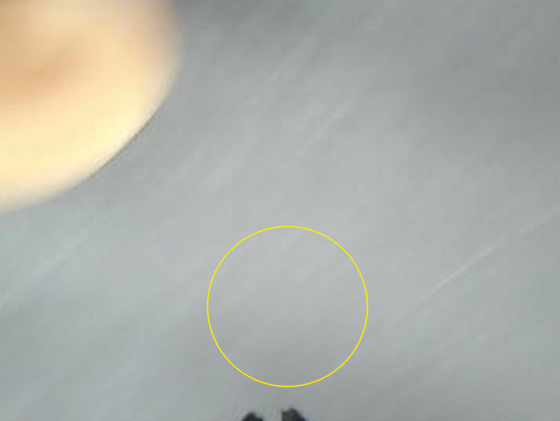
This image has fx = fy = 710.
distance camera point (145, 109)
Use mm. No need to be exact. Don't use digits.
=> Three hundred ninety-five millimetres
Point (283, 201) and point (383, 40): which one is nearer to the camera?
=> Point (283, 201)
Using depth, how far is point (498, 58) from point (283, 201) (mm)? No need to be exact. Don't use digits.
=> One hundred sixty-three millimetres
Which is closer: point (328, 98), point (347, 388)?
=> Point (347, 388)
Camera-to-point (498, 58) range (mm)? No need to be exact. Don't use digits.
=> Four hundred twenty-two millimetres
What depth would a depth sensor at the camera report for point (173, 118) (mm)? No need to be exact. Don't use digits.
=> Three hundred ninety-one millimetres
